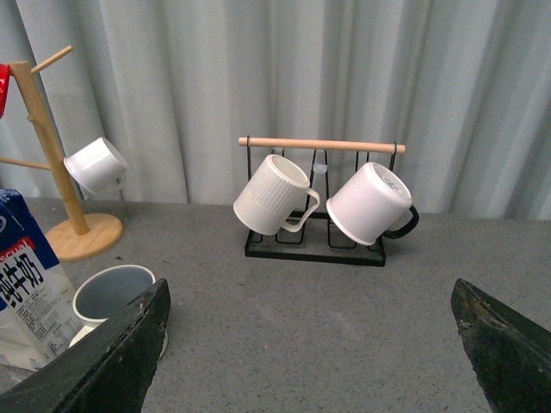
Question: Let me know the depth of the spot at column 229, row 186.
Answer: Estimated at 27 inches.

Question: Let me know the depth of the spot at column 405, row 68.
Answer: Estimated at 22 inches.

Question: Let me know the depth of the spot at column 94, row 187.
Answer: Estimated at 21 inches.

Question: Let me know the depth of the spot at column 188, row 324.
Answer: Estimated at 17 inches.

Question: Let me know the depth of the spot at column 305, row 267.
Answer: Estimated at 21 inches.

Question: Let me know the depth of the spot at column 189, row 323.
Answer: Estimated at 17 inches.

